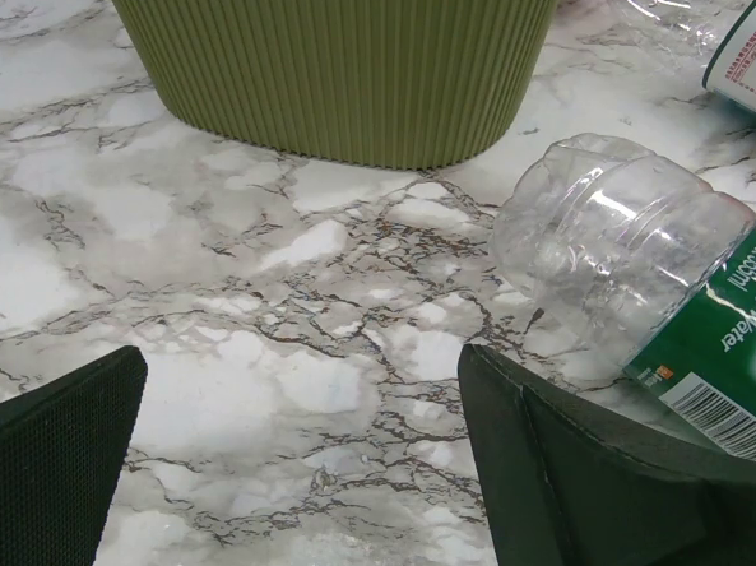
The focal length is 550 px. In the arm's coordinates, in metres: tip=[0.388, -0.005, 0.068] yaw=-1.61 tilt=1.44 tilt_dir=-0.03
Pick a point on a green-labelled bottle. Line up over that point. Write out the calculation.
Green-labelled bottle: pixel (673, 288)
Going straight down, the gripper lands at: (319, 428)
Gap right in the picture ≈ 0.107 m
Gap up in the picture ≈ 0.019 m
Picture right, in the arm's axes = (cos(yaw), sin(yaw)) = (cos(-1.61), sin(-1.61)) = (-0.039, -0.999)
Picture up, in the arm's axes = (-sin(yaw), cos(yaw)) = (0.999, -0.039)
Move = gap right × picture right + gap up × picture up = 0.107 × (-0.039, -0.999) + 0.019 × (0.999, -0.039) = (0.015, -0.108) m
New position = tip + move = (0.388, -0.005) + (0.015, -0.108) = (0.403, -0.113) m
Length of the move = √(0.015² + (-0.108)²) = 0.109 m
Already lined up (within 0.02 m)? 0.109 ≥ 0.02, so no
